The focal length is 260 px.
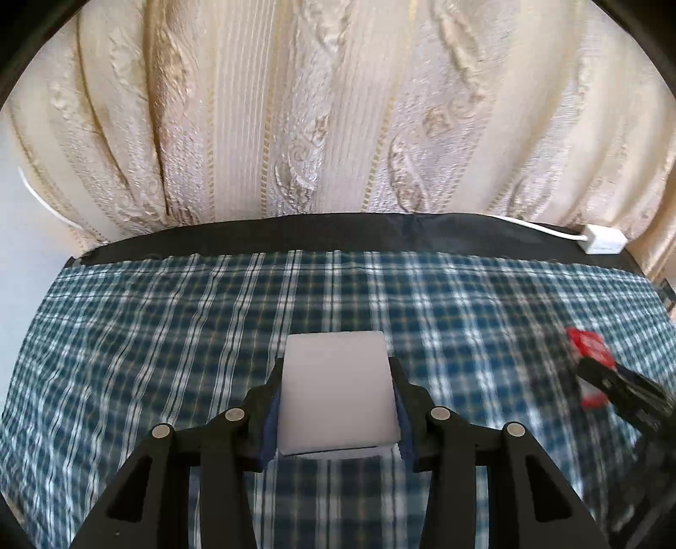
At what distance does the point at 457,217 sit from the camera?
0.292 meters

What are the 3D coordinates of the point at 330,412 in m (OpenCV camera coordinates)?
(-0.003, 0.043, 0.090)

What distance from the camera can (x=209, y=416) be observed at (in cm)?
13.7

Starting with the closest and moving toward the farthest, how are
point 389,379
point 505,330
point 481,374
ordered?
1. point 389,379
2. point 481,374
3. point 505,330

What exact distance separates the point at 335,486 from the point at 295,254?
0.194 meters

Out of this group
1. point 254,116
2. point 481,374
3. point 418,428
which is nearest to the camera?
point 418,428

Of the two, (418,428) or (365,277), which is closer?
(418,428)

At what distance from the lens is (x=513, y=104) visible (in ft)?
0.638

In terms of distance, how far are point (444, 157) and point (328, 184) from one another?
0.502ft

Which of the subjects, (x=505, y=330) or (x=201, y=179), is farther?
(x=201, y=179)

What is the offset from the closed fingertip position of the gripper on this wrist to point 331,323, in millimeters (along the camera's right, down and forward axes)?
(-5, -15, 57)

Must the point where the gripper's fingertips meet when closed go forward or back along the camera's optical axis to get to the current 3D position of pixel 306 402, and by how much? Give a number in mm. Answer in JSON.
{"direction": "back", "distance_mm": 38}

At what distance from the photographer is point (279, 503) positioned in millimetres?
106

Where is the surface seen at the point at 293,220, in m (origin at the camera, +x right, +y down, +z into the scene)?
(-0.052, -0.085, 0.280)

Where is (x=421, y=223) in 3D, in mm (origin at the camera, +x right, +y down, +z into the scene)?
(92, -83, 279)

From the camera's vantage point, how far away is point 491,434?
6.5 cm

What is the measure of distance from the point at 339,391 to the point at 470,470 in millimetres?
58

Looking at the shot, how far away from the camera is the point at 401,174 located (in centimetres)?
30.1

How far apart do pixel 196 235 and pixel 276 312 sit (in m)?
0.160

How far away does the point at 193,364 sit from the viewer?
161 mm

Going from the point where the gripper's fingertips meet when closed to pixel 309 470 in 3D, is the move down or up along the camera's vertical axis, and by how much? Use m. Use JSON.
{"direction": "down", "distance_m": 0.061}

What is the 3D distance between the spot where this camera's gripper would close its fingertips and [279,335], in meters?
0.066

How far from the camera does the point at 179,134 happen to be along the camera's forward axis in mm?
221

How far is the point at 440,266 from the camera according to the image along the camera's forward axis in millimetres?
230

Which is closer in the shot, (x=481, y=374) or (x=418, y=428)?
(x=418, y=428)

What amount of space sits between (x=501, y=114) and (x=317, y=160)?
237 millimetres

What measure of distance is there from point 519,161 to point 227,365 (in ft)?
1.323
